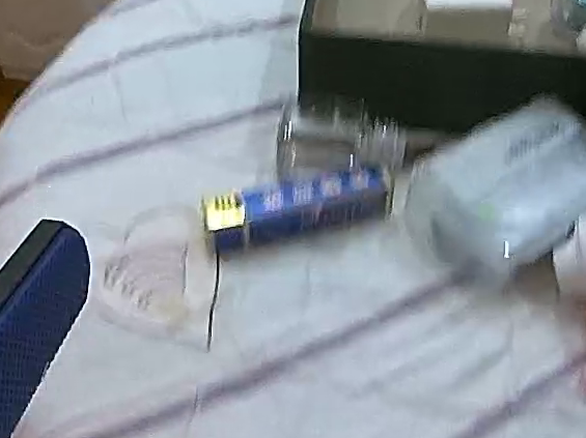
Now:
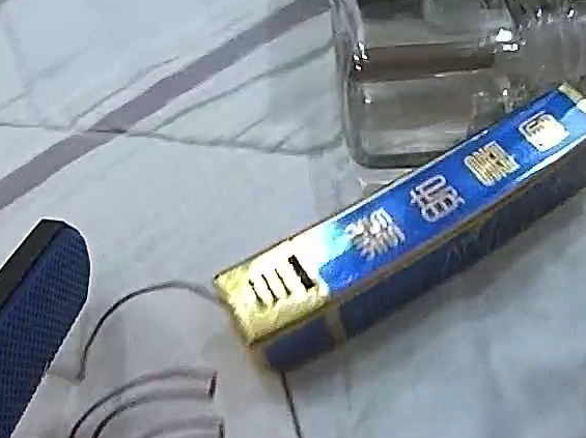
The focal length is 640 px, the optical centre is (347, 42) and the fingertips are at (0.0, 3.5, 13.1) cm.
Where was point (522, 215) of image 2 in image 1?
[342, 215]
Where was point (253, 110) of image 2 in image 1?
[235, 148]
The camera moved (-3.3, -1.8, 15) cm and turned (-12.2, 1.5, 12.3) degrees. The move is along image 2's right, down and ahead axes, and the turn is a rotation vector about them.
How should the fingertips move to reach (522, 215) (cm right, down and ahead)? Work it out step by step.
In image 1: (342, 215)
Lens distortion: noticeable, but triangulation still works here
With the camera's turn undone = (342, 215) rotated by (12.2, -1.5, -12.3) degrees = (347, 75)
Disparity in x = 347 - 522 = -175 px
Pixels from centre = 347 - 347 = 0 px
Depth = (focal length * move right - pixels from centre * move ahead) / disparity = (640 * (-3.3) - 0 * 15) / (-175) = (-2112 - 0) / (-175) = -2112 / (-175) = 12.1 cm
Right of the camera: about 3.5 cm
Down from the camera: about 3.5 cm
Offset = (right, down, depth) - fingertips = (3.5, 3.5, 12.1) - (0.0, 3.5, 13.1) = (3.5, 0.0, -1.0) cm
Between the fingers? maybe
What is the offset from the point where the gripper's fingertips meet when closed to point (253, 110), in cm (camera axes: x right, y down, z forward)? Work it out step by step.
In image 1: (235, 148)
Lens distortion: small
With the camera's turn undone = (235, 148) rotated by (12.2, -1.5, -12.3) degrees = (230, 35)
Disparity in y = 35 - 110 = -75 px
Pixels from centre = 35 - 42 = -7 px
Depth = (focal length * move down - pixels from centre * move ahead) / disparity = (640 * (-1.8) - (-7) * 15) / (-75) = (-1152 - (-105)) / (-75) = -1047 / (-75) = 14.0 cm
Right of the camera = (x - centre x) * depth / focal length = (253 - 347) * 14.0 / 640 = -2.1 cm
Down from the camera = (y - centre y) * depth / focal length = (110 - 42) * 14.0 / 640 = 1.5 cm
Offset = (right, down, depth) - fingertips = (-2.1, 1.5, 14.0) - (0.0, 3.5, 13.1) = (-2.1, -2.0, 0.9) cm
Between the fingers? maybe
